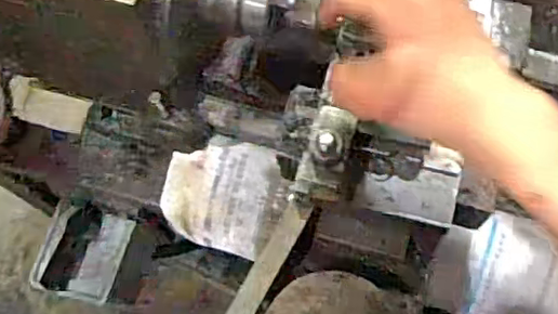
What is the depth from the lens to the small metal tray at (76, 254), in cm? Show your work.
Edge pixels: (96, 207), (64, 298)
Actual size across the view ~ 10.0 cm
Size in pixels = sqrt((96 - 64)**2 + (298 - 207)**2) = 96 px
Focal length ~ 650 px
Distance from the camera = focal length * actual size / size in pixels = 650 * 10.0 / 96 = 67.7 cm
